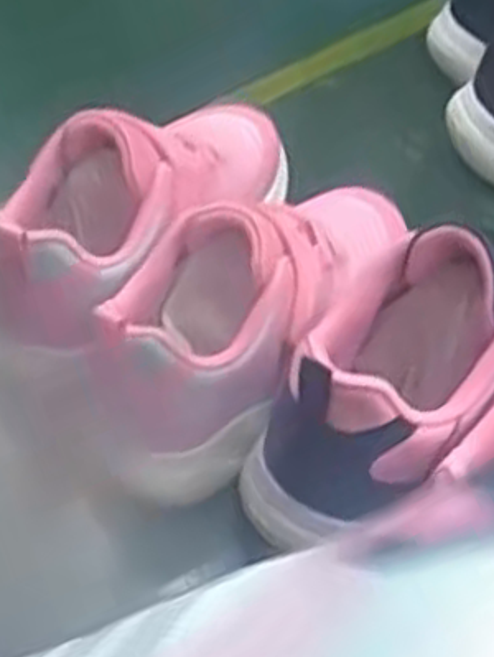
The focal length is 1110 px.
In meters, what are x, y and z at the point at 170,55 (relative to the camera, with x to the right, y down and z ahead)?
(-0.059, -0.211, 0.898)

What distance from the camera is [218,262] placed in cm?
45.8

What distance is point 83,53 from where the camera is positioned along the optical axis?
2.956ft

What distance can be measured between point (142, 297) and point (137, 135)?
0.231ft

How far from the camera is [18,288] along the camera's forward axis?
1.478 ft

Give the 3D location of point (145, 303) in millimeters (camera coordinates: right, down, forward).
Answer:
(-41, -9, 461)

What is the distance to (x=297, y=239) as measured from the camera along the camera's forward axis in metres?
0.468

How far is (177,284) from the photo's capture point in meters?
0.459

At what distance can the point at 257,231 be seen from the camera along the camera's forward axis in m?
0.431

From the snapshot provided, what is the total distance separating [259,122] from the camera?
57.5 centimetres

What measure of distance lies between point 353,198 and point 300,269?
0.342 ft

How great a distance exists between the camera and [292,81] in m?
0.665

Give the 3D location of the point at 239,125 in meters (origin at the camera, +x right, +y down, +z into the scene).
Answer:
(-0.003, -0.100, 0.568)

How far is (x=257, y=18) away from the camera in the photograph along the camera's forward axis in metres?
0.857
